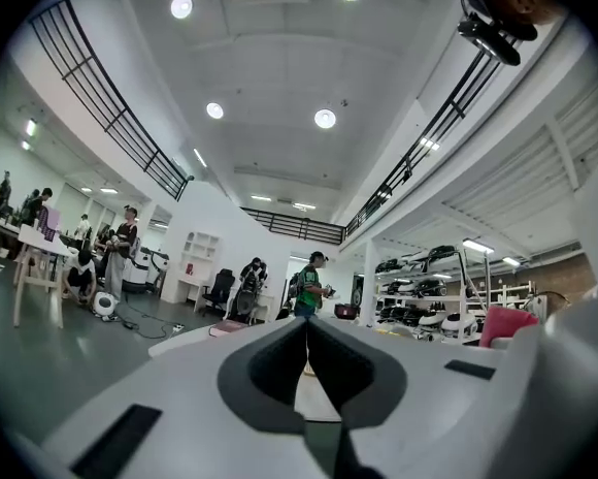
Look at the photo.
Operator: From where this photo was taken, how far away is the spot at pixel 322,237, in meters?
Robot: 5.72m.
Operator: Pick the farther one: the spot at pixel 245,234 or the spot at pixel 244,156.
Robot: The spot at pixel 244,156.
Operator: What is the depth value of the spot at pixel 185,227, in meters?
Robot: 3.89m.
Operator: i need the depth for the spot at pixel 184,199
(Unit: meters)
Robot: 4.21m.
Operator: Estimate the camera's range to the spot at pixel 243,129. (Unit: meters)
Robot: 4.08m.
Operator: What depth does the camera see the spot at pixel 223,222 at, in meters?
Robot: 4.12m.
